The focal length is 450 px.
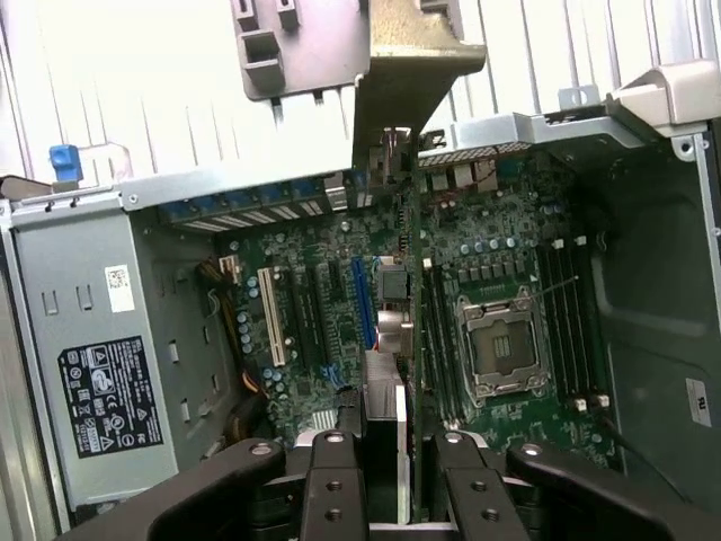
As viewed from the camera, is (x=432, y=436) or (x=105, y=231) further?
(x=105, y=231)

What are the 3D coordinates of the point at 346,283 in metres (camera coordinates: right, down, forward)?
(-0.011, 0.006, 0.395)

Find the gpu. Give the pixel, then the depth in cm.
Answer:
(415,327), 12.7 cm

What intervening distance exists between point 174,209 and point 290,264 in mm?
130

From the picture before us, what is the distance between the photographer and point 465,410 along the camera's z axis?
39.9 centimetres

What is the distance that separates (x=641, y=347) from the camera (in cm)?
34.6

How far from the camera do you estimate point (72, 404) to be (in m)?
0.25

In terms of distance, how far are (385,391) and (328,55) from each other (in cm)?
36.6

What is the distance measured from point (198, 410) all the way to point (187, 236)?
0.13 meters

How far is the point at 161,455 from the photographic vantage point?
0.833ft

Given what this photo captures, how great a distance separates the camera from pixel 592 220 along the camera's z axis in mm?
380

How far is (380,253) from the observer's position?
0.40 m

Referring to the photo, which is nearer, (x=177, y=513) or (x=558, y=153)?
(x=177, y=513)

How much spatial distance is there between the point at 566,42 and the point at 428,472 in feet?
1.44

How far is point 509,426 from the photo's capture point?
40.0cm

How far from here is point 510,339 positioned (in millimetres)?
395

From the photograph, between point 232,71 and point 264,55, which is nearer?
point 264,55

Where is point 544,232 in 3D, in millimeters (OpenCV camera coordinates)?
(165, -39, 393)
